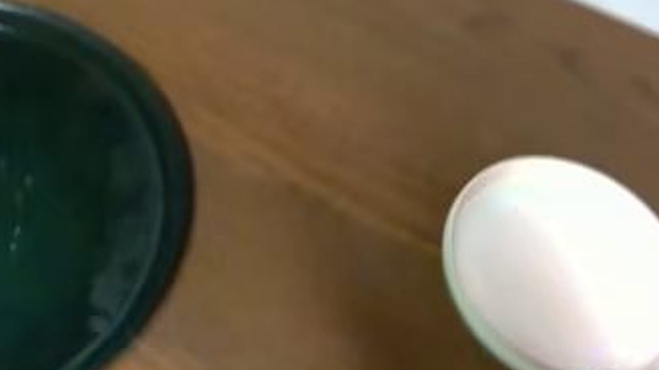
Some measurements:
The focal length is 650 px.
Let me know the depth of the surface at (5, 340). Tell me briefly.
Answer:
The surface at (5, 340) sits 39.6 centimeters from the camera.
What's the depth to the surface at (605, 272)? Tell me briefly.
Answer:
The z-distance from the camera to the surface at (605, 272) is 54.3 centimeters.
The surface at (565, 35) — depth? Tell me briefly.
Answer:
The z-distance from the camera to the surface at (565, 35) is 66.8 centimeters.
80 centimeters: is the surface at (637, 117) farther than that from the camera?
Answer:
no
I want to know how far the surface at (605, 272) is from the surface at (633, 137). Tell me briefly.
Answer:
Straight-line distance, the surface at (605, 272) to the surface at (633, 137): 14.6 centimeters.
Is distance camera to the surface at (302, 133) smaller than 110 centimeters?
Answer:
yes
